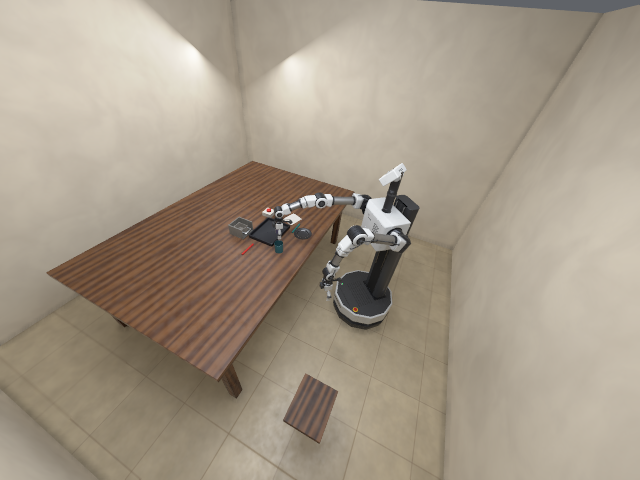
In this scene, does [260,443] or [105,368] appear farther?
[105,368]

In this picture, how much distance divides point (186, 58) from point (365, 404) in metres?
3.668

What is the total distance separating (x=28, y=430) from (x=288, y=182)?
8.663 ft

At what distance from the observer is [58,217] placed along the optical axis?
1.959 m

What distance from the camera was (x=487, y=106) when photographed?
227.1 centimetres

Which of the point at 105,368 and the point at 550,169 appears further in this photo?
the point at 105,368

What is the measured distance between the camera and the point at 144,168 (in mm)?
2448

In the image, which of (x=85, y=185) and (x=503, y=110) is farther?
(x=503, y=110)

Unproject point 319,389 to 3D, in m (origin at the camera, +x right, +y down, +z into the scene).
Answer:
(-0.003, 0.918, 1.446)

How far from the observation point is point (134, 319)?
1.386 metres

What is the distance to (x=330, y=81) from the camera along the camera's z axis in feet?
8.919

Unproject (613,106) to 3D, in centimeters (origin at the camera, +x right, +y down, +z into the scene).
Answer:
(159.0, -72.3, 127.6)

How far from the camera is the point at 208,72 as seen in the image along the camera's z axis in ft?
8.961

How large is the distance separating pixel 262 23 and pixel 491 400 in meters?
3.986

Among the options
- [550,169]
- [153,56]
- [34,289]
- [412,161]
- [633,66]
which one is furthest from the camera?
[412,161]

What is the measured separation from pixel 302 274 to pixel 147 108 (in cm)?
227.4

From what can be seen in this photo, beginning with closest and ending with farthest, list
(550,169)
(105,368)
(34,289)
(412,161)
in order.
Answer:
(550,169), (105,368), (34,289), (412,161)

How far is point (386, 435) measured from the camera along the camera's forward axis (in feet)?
5.542

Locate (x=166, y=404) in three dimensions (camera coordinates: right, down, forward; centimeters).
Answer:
(-111.6, 119.6, 171.2)

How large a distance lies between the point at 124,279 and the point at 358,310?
5.901 ft

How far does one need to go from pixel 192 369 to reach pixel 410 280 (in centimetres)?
236.2

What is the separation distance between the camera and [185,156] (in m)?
2.830

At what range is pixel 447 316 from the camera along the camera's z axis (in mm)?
2479
